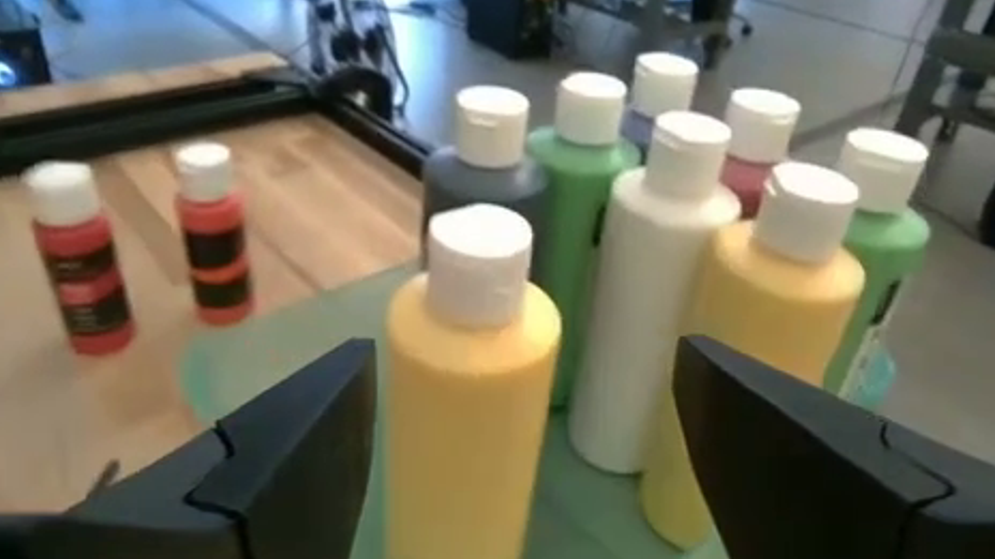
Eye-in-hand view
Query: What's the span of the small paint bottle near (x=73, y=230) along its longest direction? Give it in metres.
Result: about 0.103 metres
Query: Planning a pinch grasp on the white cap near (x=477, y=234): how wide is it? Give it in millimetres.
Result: about 26 millimetres
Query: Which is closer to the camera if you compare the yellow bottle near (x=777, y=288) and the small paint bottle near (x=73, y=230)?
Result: the yellow bottle
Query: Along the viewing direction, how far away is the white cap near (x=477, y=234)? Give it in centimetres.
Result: about 18.0 centimetres
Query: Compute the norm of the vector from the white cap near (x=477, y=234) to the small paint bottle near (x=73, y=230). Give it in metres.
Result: about 0.241 metres
